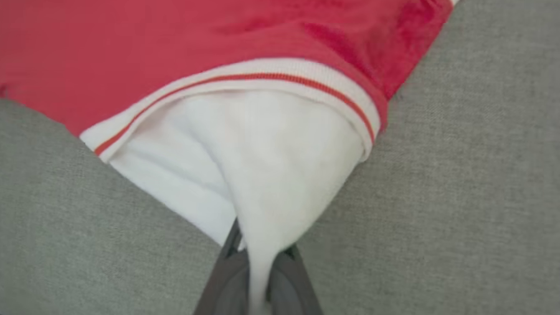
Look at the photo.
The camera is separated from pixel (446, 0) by 15.1 cm.
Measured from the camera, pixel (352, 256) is 14.0 cm away.
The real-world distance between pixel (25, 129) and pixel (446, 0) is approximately 25.6 cm.
